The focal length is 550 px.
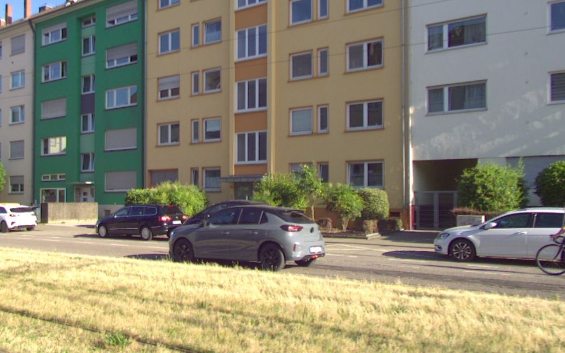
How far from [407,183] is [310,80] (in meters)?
7.12

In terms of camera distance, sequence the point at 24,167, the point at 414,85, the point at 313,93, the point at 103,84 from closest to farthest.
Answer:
1. the point at 414,85
2. the point at 313,93
3. the point at 103,84
4. the point at 24,167

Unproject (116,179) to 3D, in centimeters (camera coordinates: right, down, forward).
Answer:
(-1119, 18, 3579)

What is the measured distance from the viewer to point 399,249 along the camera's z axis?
1884 cm

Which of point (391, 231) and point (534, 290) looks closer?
point (534, 290)

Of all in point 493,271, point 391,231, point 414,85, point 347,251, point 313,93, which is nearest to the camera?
point 347,251

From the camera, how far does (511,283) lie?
11.5 metres

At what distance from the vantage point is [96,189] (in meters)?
36.5

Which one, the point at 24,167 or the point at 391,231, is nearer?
the point at 391,231

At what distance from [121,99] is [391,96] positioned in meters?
20.6

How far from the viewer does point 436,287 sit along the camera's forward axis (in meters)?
10.5

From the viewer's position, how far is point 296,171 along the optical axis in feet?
96.3

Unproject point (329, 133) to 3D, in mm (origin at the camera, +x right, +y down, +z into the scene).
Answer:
(2291, -2122, 28427)

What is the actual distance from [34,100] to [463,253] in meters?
35.1

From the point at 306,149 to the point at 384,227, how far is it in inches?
264

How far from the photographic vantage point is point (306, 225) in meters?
11.9

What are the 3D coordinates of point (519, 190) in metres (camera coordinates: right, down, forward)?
(8.50, 0.50, 21.93)

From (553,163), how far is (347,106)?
371 inches

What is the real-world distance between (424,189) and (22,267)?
21.8 m

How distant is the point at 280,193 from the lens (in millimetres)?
26780

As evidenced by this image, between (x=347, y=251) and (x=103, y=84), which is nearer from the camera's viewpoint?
(x=347, y=251)

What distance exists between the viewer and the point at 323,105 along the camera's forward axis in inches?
1131

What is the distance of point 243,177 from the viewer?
3054cm
